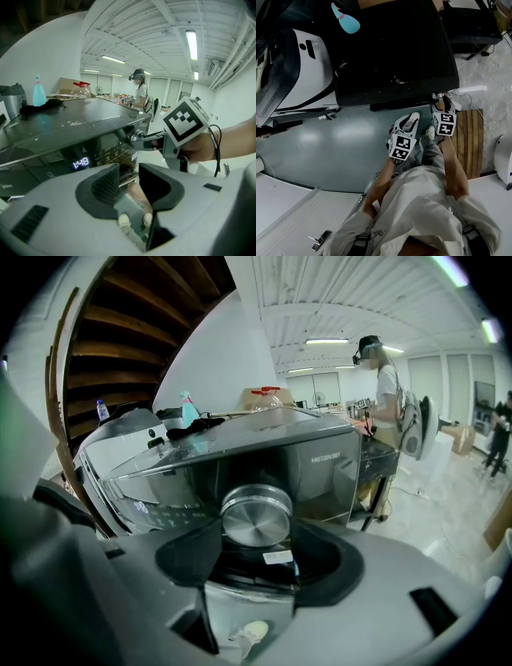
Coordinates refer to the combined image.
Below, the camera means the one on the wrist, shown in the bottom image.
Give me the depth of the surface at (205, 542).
approx. 2.6 inches
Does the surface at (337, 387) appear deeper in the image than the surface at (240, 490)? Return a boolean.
true
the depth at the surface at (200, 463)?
approx. 3.8 inches
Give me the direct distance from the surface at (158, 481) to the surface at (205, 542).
approx. 3.4 inches
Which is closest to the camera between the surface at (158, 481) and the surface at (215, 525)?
the surface at (215, 525)
